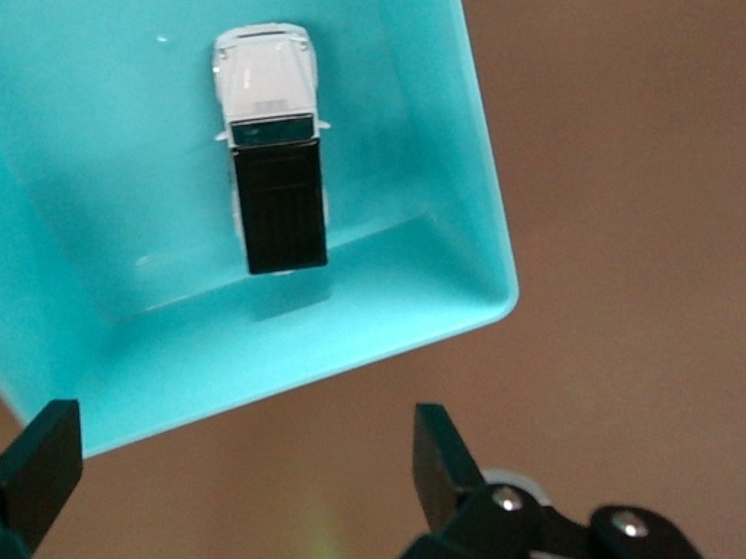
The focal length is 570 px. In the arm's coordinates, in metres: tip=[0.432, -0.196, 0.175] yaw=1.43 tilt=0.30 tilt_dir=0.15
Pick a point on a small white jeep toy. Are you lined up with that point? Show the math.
Small white jeep toy: pixel (266, 60)
Where the gripper would land: (242, 221)
Gap right in the image ≈ 0.015 m
Gap up in the image ≈ 0.077 m
Image right, in the arm's axes = (cos(yaw), sin(yaw)) = (cos(1.43), sin(1.43)) = (0.140, 0.990)
Image up, in the arm's axes = (-sin(yaw), cos(yaw)) = (-0.990, 0.140)
Move = gap right · image right + gap up · image up = 0.015 · (0.140, 0.990) + 0.077 · (-0.990, 0.140) = (-0.074, 0.026) m
Target = tip + move = (0.432, -0.196) + (-0.074, 0.026) = (0.358, -0.170) m
Length of the move = √((-0.074)² + 0.026²) = 0.078 m
Lined up (within 0.02 m)? 0.078 ≥ 0.02, so no
